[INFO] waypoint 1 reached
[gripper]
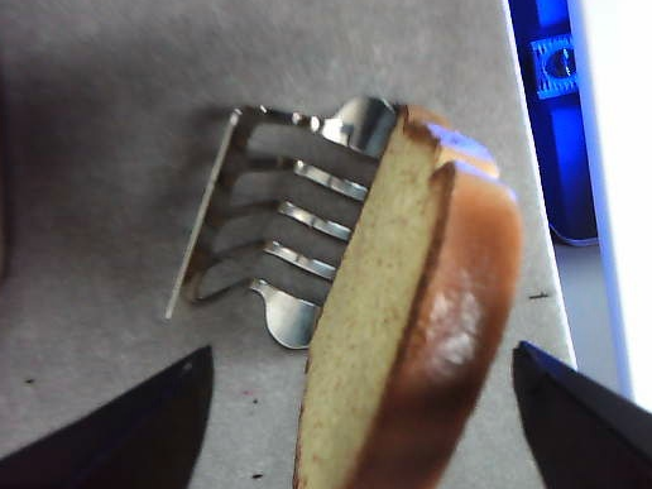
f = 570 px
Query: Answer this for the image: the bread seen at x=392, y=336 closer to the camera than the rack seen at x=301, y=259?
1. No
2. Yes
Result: 2.
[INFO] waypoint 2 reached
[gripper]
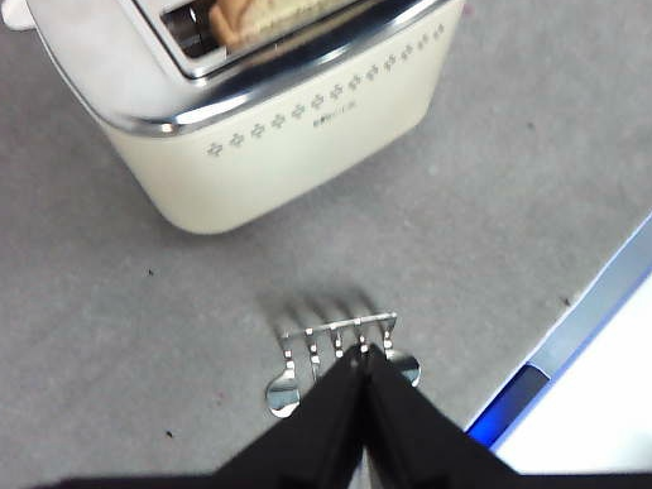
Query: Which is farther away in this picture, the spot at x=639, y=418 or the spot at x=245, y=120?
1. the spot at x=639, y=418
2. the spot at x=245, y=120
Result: 1.
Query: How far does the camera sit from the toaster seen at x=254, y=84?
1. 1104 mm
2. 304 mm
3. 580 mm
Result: 2.
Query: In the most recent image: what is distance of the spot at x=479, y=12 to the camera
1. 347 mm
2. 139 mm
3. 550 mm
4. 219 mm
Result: 3.
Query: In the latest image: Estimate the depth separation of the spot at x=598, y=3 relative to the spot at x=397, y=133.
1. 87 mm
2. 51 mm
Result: 1.
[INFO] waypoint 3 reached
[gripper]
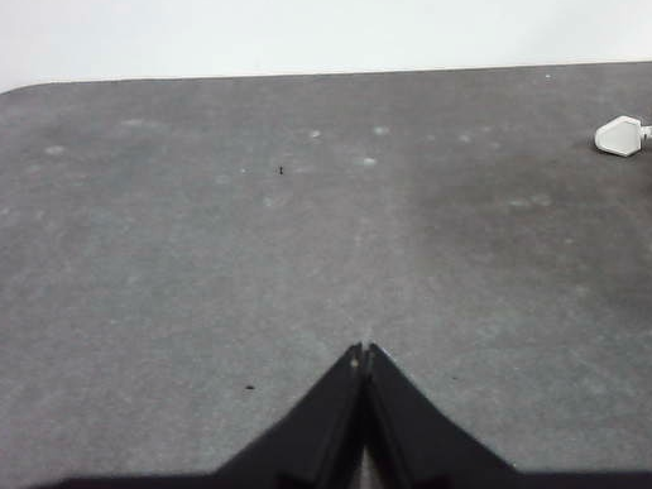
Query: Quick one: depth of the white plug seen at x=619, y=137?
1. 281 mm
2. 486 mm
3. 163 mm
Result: 2.
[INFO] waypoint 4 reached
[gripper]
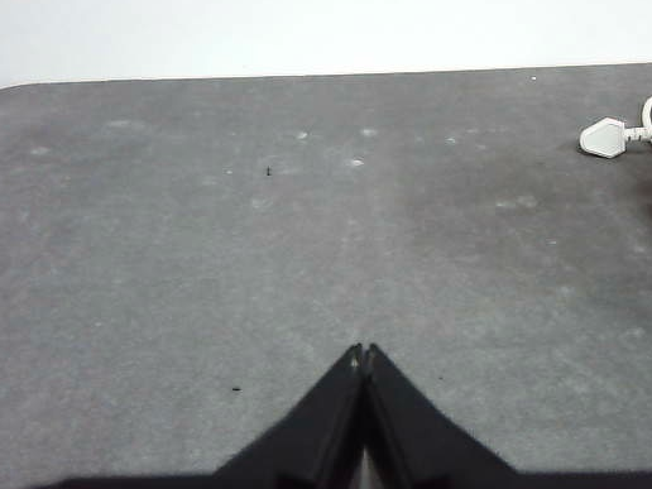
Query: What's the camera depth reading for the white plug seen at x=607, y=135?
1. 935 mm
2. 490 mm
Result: 2.
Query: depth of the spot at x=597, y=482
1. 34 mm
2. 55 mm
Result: 2.
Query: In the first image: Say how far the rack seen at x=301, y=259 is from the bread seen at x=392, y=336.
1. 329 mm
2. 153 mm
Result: 2.
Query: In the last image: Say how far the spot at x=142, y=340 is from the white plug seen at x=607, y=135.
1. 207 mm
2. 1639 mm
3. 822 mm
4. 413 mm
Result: 4.
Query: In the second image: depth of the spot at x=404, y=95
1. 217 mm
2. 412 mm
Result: 2.
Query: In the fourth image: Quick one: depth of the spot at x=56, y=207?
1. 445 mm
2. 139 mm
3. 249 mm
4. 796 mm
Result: 1.
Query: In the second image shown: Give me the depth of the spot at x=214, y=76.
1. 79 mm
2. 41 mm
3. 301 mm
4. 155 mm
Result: 3.
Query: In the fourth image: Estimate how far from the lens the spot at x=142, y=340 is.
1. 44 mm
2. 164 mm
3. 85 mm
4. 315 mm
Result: 4.
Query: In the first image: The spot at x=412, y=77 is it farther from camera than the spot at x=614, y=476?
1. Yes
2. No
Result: 1.
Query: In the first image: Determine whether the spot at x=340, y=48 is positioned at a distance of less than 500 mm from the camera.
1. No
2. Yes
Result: 2.
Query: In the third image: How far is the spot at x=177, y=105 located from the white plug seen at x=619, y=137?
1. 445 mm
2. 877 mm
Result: 1.
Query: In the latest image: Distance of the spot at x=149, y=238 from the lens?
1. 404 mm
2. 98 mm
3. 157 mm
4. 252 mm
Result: 1.
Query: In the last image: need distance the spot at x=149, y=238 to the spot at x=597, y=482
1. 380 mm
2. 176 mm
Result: 1.
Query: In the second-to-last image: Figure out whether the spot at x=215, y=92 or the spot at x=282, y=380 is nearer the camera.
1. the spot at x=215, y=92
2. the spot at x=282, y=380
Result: 2.
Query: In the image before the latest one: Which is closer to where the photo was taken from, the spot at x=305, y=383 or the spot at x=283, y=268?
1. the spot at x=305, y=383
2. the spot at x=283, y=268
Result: 1.
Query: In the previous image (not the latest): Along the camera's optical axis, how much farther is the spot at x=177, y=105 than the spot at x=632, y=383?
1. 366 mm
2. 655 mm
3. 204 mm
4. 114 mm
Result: 1.
